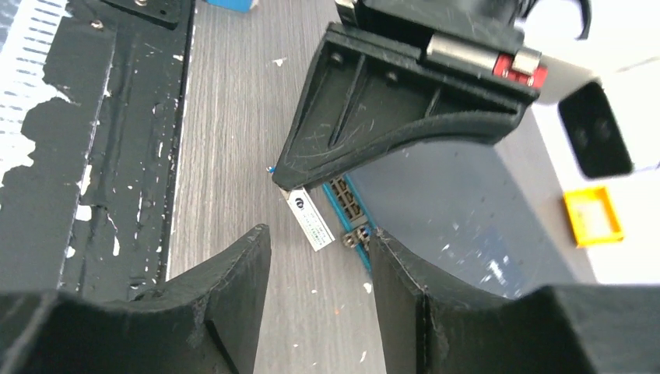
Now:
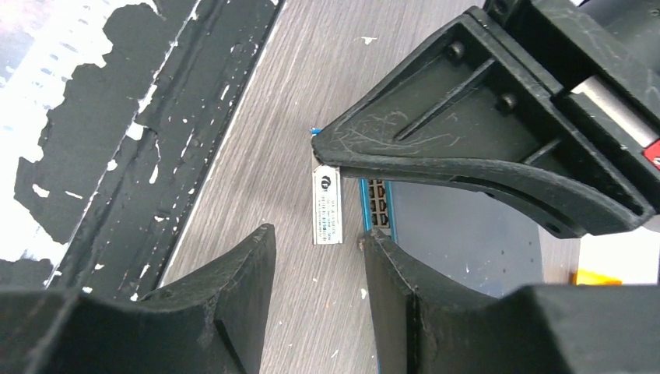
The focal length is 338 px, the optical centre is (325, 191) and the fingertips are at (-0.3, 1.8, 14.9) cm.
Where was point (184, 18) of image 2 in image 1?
[98, 98]
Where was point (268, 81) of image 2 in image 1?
[198, 126]
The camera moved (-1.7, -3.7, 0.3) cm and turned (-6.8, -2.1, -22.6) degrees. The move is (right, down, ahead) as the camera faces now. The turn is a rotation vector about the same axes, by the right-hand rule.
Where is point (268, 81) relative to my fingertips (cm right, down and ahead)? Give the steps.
In image 1: (198, 126)
Lens distortion: small
Corrected for the turn = (198, 126) rotated by (6.8, 2.1, 22.6) degrees = (250, 42)
Shift in y = 42 - 81 = -39 px
Pixels from centre = 42 - 191 = -149 px
Depth = (focal length * move down - pixels from centre * move ahead) / shift = (338 * (-3.7) - (-149) * 0.3) / (-39) = (-1250.6 - (-44.7)) / (-39) = -1205.9 / (-39) = 30.9 cm
Right of the camera = (x - centre x) * depth / focal length = (268 - 325) * 30.9 / 338 = -5.2 cm
Down from the camera = (y - centre y) * depth / focal length = (81 - 191) * 30.9 / 338 = -10.1 cm
Offset = (right, down, depth) - fingertips = (-5.2, -10.1, 30.9) - (-0.3, 1.8, 14.9) = (-4.9, -11.9, 16.0) cm
Between the fingers? no
